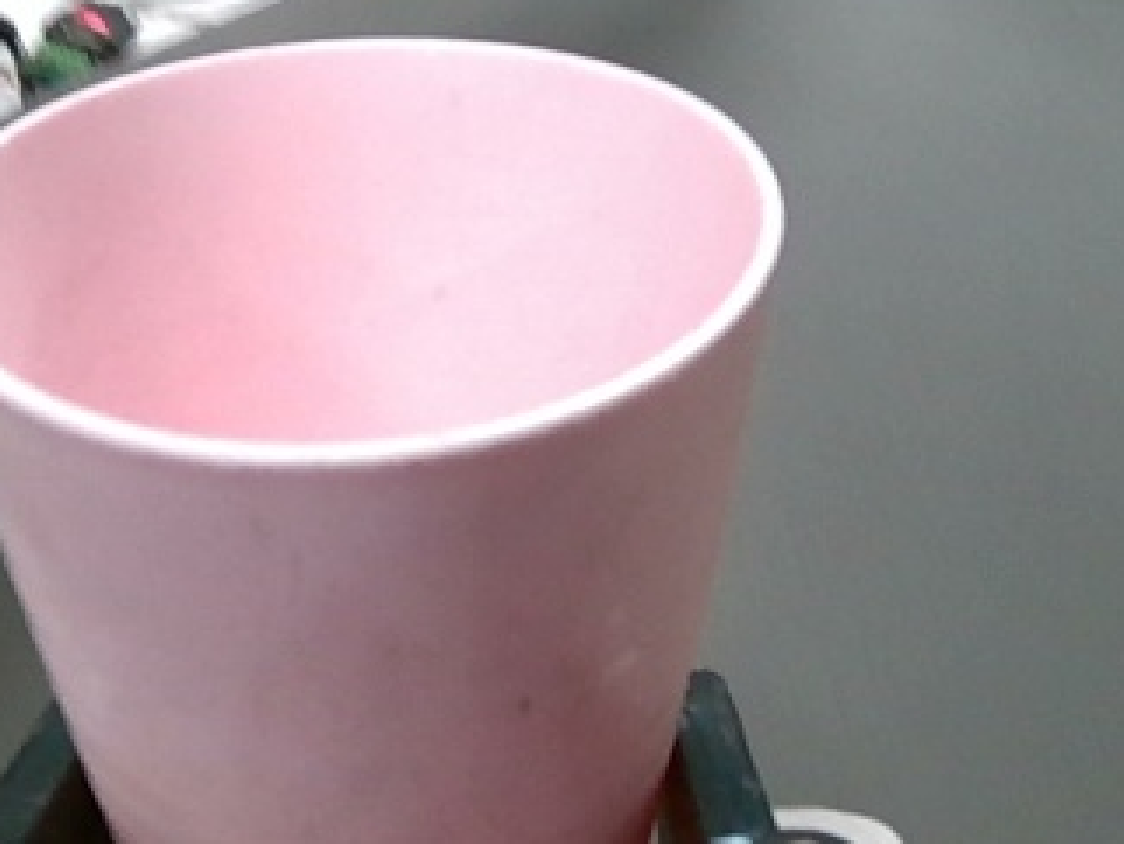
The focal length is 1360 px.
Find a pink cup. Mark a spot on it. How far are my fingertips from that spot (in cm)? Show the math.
Where the fingertips would meet: at (398, 797), depth ≈ 16.4 cm
Pink cup: at (344, 348), depth ≈ 14.7 cm
Ahead = object depth - fingertip depth = 14.7 - 16.4 = -1.7 cm
Right of the fingertips ≈ -0.5 cm
Down from the fingertips ≈ -5.5 cm
Straight-line distance = √(ahead² + right² + down²) = √((-1.7)² + (-0.5)² + (-5.5)²) = 5.8 cm
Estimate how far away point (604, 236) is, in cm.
13.2
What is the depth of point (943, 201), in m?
0.53
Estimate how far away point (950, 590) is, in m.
0.32
